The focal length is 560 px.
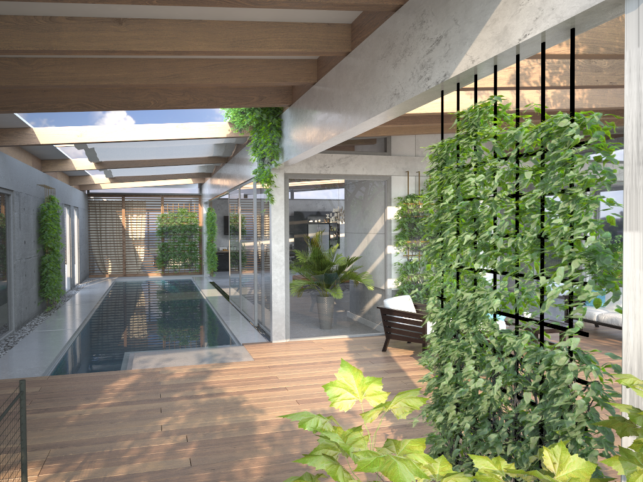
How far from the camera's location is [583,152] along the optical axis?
1036cm

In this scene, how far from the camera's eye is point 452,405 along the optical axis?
3.41m

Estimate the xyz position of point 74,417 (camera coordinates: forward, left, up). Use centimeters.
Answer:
(531, 236, -169)

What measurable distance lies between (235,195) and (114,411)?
7.59 meters

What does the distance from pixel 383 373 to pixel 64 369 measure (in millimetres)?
4255

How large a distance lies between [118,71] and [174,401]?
3424mm

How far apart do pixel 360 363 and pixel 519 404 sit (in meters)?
4.71

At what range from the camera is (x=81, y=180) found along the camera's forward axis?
1682cm

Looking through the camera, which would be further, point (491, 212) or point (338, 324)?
point (338, 324)

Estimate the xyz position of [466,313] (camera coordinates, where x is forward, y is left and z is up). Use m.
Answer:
(3.25, -0.85, -0.42)

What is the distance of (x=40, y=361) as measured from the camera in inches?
300

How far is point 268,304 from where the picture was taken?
945cm

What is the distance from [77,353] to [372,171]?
5391mm

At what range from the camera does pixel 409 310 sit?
8.30 metres

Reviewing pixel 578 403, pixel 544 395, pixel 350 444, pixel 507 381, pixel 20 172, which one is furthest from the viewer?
pixel 20 172

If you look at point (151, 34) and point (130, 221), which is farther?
point (130, 221)

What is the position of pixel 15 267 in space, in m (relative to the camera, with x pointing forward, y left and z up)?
(9.78, 5.38, -0.46)

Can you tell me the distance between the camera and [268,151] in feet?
25.6

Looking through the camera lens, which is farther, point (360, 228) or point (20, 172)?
point (20, 172)

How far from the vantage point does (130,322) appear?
1117 centimetres

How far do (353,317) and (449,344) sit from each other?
18.5 ft

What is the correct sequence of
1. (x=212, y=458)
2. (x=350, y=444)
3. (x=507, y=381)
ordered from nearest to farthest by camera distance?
(x=350, y=444), (x=507, y=381), (x=212, y=458)

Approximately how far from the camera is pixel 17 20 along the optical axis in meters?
4.33
